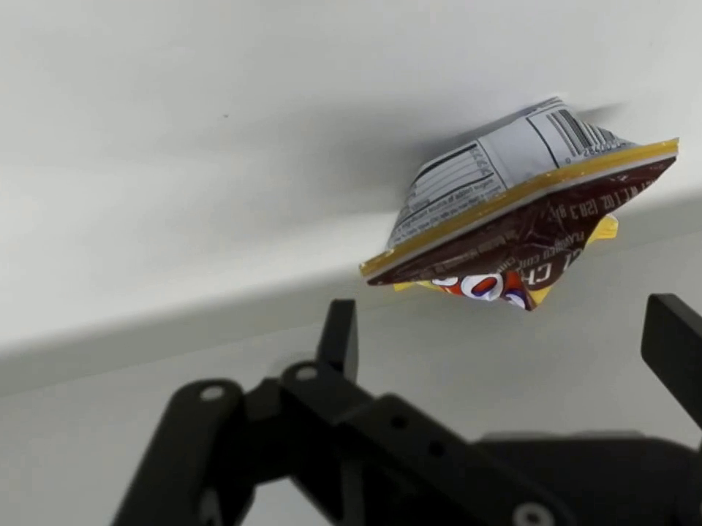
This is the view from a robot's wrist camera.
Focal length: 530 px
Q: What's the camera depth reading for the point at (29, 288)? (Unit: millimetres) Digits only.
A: 273
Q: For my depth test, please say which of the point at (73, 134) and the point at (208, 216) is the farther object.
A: point at (208, 216)
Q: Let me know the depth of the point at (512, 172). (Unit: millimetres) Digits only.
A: 202
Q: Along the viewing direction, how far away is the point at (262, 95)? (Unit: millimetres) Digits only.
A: 182
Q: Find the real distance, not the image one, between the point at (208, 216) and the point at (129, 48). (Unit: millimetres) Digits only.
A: 97
